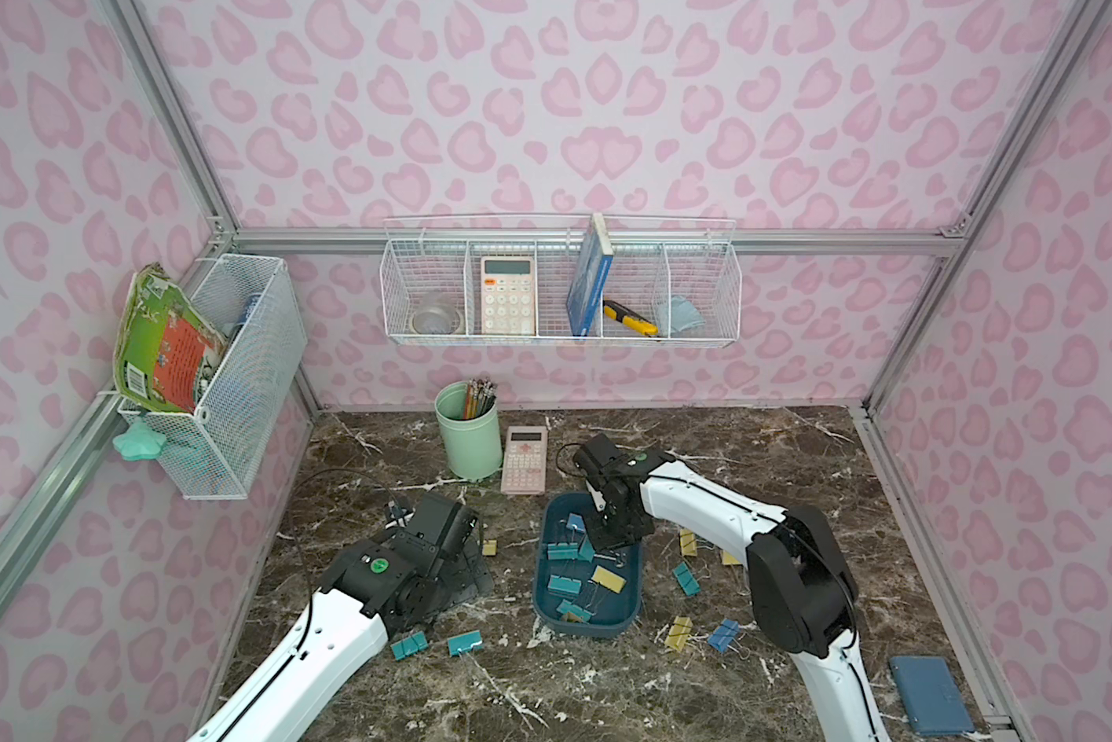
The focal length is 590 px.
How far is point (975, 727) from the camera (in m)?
0.814
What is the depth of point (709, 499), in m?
0.658
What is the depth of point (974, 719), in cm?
83.1
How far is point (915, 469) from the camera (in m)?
1.150
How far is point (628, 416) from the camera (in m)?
1.220
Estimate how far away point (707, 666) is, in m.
0.886
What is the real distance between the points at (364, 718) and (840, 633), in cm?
65.0
